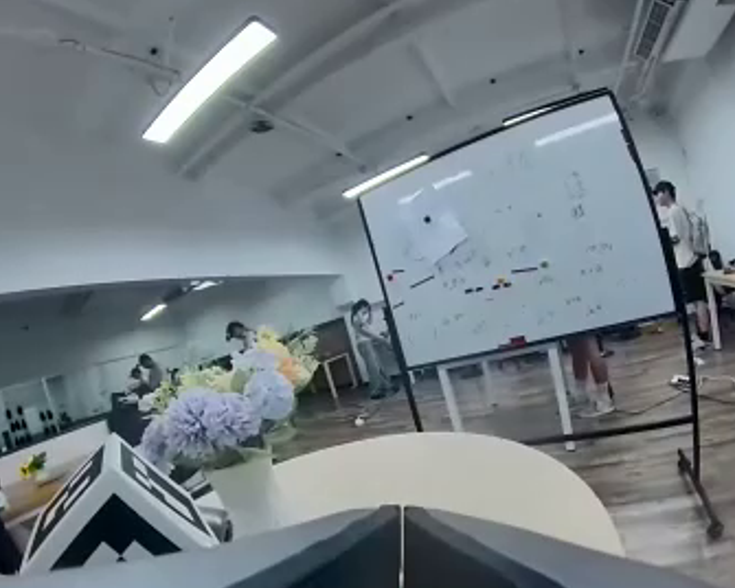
The surface at (x=385, y=457) and the surface at (x=273, y=112) are 10.5 ft apart.
The surface at (x=161, y=141) and the surface at (x=376, y=229) are 6.0 ft apart.
The surface at (x=439, y=106) and the surface at (x=191, y=328) are 14.6 ft apart.
The distance between the lens and the surface at (x=191, y=328) is 15.1 ft.
